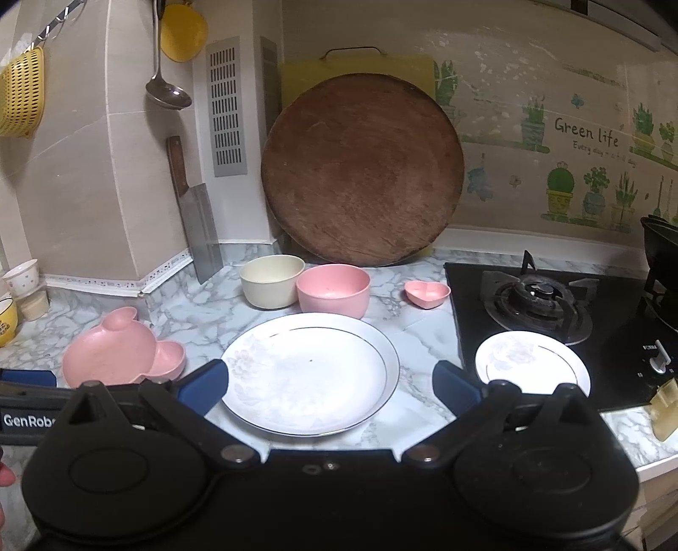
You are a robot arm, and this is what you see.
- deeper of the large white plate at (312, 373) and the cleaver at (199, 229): The cleaver.
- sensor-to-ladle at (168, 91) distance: 16.1 in.
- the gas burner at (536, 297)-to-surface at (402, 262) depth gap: 9.8 in.
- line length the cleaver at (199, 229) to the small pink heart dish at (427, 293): 18.0 in.
